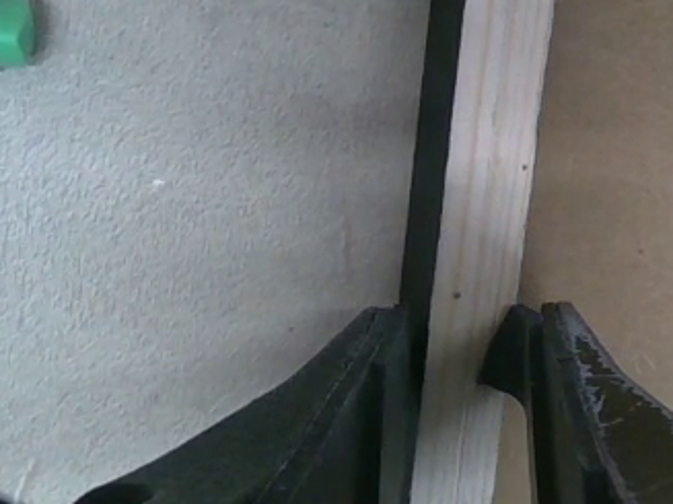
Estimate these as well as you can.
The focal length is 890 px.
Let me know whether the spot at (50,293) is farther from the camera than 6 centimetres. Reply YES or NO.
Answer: YES
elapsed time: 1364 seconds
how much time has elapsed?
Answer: 1364 seconds have elapsed.
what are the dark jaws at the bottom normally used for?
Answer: gripping and holding things
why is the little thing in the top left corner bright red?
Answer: it's actually green, not red.
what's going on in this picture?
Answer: two dark gripper fingers are on either side of a pale wooden strip, with a grey textured surface on the left and a brown one on the right.
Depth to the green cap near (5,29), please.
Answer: approx. 13.3 centimetres
